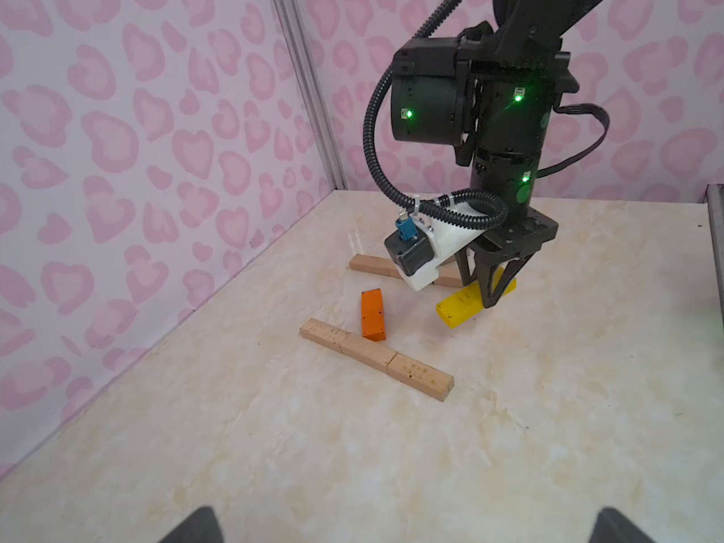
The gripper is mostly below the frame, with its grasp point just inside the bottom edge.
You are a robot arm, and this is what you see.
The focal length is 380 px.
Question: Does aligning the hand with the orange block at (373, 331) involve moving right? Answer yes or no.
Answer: no

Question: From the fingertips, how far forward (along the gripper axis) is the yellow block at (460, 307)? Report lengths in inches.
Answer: ~12.3 inches

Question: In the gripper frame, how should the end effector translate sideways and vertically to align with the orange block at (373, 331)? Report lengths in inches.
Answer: left 1.6 inches, down 6.1 inches

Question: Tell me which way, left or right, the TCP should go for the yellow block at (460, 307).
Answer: right

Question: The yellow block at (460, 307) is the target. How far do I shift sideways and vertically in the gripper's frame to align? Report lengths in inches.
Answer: right 2.4 inches, down 3.9 inches

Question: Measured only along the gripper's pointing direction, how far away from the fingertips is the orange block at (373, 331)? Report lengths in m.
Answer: ~0.361 meters

